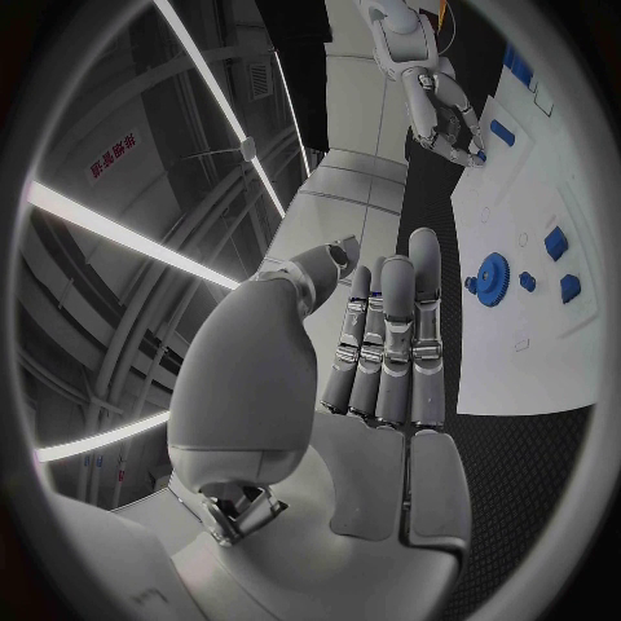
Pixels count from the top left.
Query: does the spot at 457,418 exceed 0.38 m in distance from the camera
Format: JSON
Result: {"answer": false}
Query: What is the distance between the camera and the spot at 172,308, in m? Format: JSON
Result: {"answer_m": 1.8}
Query: Which one is closer up, the spot at 337,206 or the spot at 454,405? Format: JSON
Result: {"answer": "spot at 454,405"}
